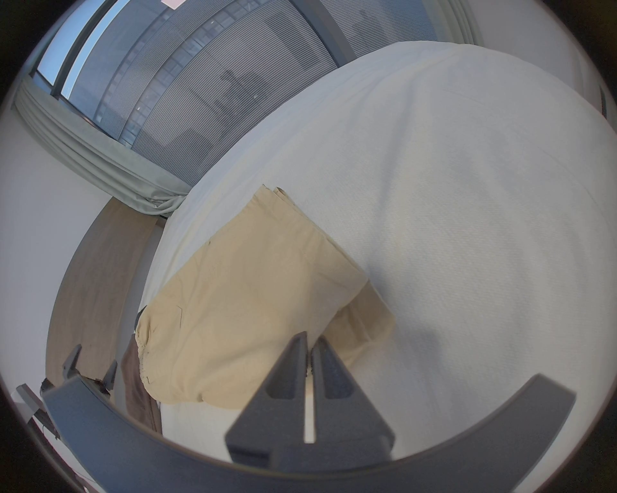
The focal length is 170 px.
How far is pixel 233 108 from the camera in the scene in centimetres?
77.8

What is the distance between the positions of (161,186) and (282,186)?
1.134m

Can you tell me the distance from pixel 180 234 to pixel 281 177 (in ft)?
1.685

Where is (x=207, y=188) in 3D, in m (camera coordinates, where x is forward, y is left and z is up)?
(0.609, 0.415, 0.244)

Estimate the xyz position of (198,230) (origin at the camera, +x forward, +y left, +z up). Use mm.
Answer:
(401, 297, 44)

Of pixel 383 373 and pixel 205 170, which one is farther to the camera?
pixel 205 170

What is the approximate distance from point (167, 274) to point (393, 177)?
24.21 inches

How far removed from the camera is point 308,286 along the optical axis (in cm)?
12.6

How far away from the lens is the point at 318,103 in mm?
369

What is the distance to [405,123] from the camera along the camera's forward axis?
158 millimetres

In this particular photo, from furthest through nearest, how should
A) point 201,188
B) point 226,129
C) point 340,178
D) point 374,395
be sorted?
point 226,129
point 201,188
point 340,178
point 374,395

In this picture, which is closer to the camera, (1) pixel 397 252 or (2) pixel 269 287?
(1) pixel 397 252

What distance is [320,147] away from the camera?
0.234m

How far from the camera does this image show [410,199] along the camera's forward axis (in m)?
0.119

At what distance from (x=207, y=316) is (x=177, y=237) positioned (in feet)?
1.769

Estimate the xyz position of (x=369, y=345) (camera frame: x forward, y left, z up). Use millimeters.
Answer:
(91, -38, -61)

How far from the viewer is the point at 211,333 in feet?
0.515

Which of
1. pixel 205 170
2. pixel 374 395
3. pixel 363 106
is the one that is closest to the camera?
pixel 374 395

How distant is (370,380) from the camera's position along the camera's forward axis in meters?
0.084

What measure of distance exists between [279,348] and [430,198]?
165 millimetres

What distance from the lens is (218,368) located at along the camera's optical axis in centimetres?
12.8

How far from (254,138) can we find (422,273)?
0.689 m

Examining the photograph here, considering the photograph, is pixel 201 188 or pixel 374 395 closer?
pixel 374 395
